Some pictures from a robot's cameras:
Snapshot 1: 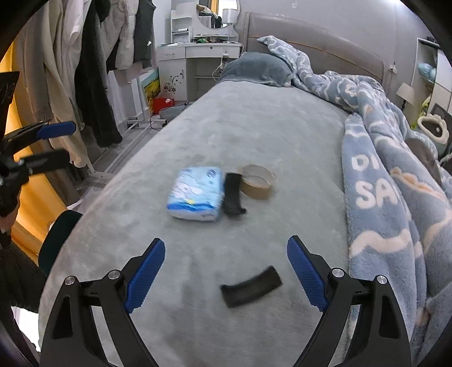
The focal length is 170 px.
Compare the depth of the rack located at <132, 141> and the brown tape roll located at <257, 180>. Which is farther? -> the rack
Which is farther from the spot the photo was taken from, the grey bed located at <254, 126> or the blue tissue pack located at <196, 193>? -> the grey bed
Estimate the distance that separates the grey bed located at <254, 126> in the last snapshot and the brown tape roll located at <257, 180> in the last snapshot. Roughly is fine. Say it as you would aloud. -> twenty centimetres
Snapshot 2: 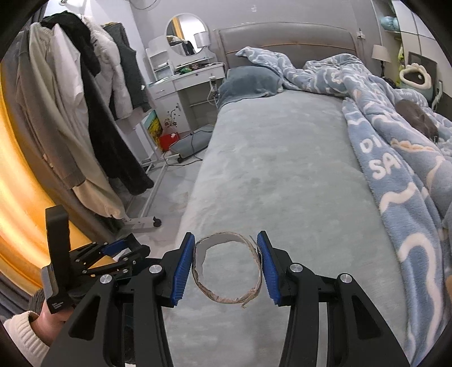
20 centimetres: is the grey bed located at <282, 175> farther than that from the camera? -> yep
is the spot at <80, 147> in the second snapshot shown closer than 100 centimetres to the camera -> yep
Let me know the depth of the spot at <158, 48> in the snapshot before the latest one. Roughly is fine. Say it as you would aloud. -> one hundred eleven centimetres
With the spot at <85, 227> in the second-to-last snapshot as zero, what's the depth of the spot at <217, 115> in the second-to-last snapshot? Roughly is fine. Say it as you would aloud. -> twenty-three centimetres
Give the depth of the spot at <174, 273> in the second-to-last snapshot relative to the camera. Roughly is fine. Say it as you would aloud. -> fourteen centimetres
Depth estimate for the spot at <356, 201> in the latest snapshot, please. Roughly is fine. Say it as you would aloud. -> twenty-four centimetres
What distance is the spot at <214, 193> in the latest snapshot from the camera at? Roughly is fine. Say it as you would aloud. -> thirty-five centimetres
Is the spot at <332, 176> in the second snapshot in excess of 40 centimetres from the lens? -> nope
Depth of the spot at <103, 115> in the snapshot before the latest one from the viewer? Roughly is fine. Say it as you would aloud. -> fifty centimetres
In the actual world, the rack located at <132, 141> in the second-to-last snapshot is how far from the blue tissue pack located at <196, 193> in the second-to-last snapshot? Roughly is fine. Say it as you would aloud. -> one hundred ten centimetres
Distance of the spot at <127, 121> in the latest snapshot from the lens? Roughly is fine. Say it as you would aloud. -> one hundred two centimetres
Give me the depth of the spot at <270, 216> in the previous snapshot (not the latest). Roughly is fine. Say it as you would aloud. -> twenty centimetres
